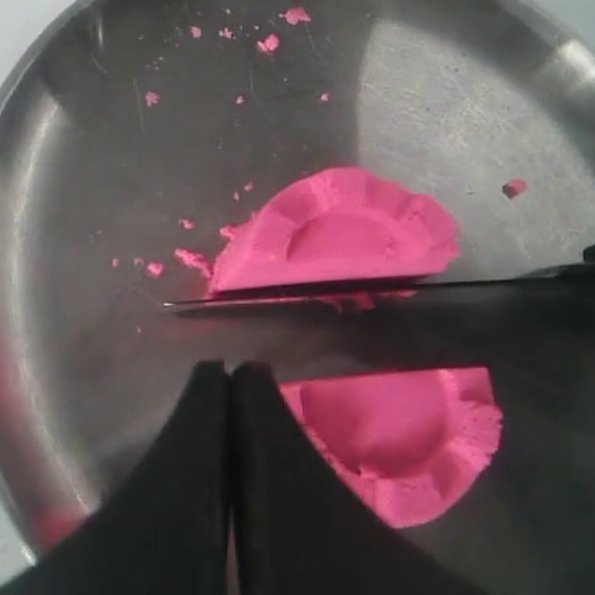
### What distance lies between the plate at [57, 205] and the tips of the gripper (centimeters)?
About 11.1 centimeters.

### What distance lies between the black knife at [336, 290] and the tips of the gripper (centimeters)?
About 9.8 centimeters.

